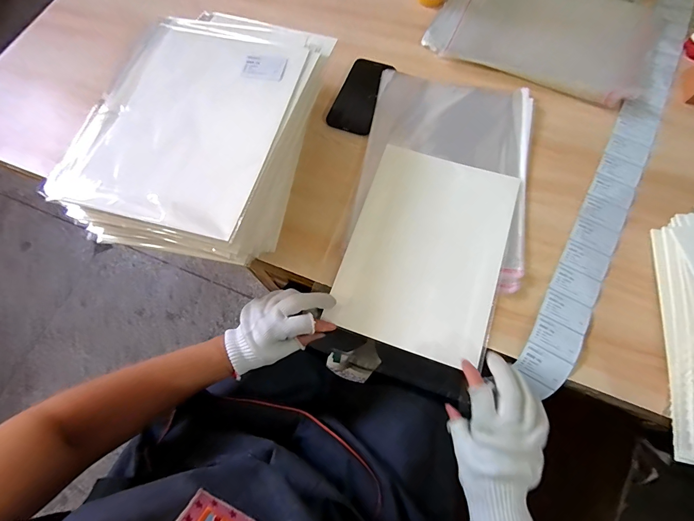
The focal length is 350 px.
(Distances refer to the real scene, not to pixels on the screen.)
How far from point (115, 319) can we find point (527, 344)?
1.372 meters

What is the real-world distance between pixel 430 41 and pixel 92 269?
136.0cm

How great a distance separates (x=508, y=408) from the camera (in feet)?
1.240

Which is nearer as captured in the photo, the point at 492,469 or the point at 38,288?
the point at 492,469

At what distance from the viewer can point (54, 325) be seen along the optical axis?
1.273m

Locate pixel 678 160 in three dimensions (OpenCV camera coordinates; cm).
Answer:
(49.6, -14.9, 52.8)

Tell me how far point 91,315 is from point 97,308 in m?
0.032

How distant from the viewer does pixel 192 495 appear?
0.266 metres

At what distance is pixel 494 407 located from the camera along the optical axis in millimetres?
379

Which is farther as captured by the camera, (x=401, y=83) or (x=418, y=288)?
(x=401, y=83)

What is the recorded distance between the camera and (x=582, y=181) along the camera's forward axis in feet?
1.721

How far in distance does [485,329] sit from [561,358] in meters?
0.096

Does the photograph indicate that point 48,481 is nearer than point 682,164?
Yes

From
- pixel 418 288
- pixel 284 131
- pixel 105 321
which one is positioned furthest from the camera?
pixel 105 321

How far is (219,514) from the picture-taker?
262 millimetres

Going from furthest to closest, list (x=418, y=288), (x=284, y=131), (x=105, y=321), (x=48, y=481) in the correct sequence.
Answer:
(x=105, y=321) > (x=418, y=288) > (x=284, y=131) > (x=48, y=481)

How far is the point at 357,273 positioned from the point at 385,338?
0.096 metres

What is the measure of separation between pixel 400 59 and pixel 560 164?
316mm

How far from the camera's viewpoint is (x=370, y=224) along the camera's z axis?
51.2 cm

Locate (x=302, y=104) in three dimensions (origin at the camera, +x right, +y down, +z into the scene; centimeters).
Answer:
(-5.8, -20.3, 46.1)

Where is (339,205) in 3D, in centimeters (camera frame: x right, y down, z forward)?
(-1.1, -8.1, 52.4)

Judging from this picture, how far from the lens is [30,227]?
1.387 m

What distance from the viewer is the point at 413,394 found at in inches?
19.08
